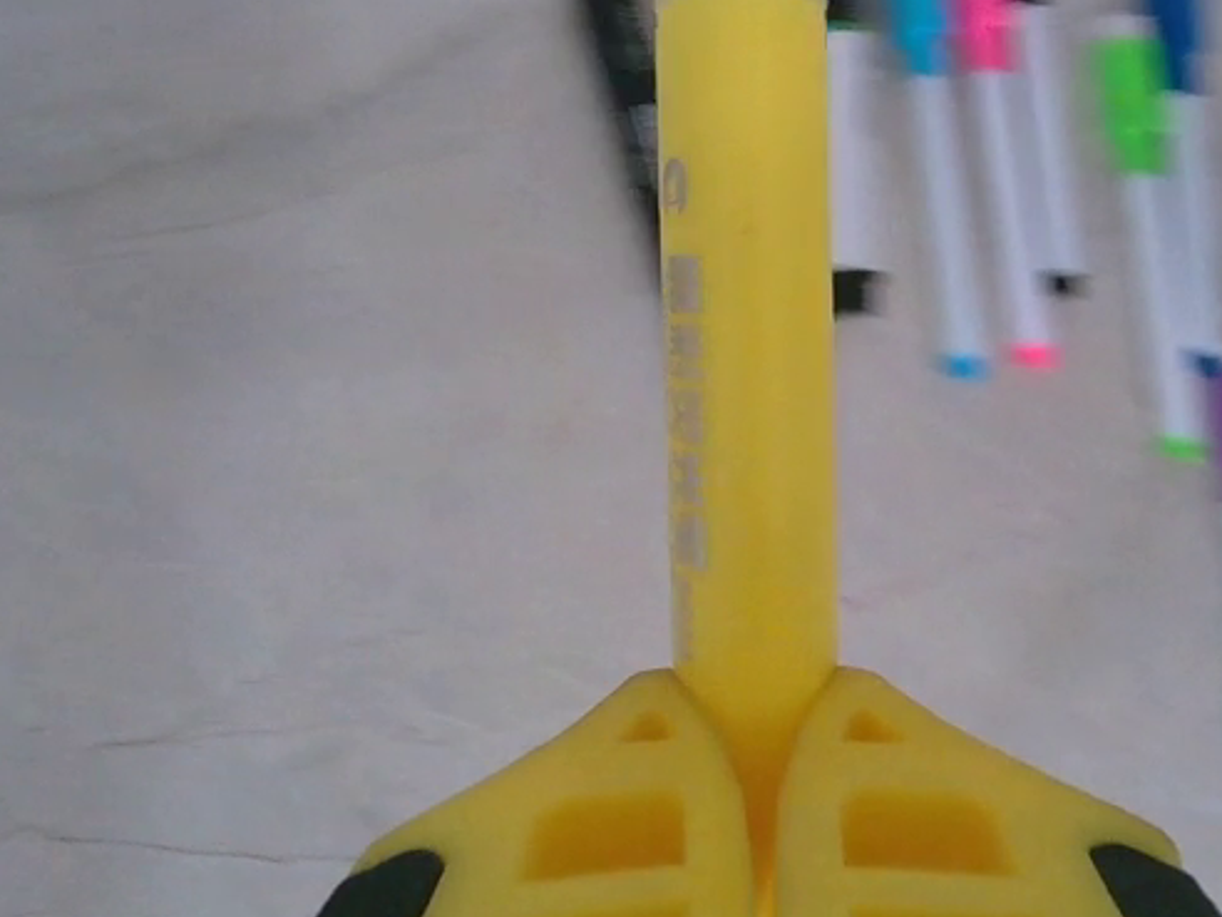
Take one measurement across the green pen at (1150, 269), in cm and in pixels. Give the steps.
Physical size ≈ 11.4 cm
Edge pixels: (1123, 17), (1172, 459)
Apparent size = √((1172 - 1123)² + (459 - 17)²) = 445 px
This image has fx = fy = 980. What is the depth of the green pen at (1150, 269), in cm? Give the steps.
Depth = focal length × physical size / apparent size = 980 × 11.4 / 445 = 25.1 cm
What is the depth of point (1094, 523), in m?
0.243
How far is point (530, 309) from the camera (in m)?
0.210
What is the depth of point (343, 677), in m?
0.194
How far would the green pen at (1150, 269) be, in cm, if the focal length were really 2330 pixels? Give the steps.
Depth = focal length × physical size / apparent size = 2330 × 11.4 / 445 = 59.7 cm
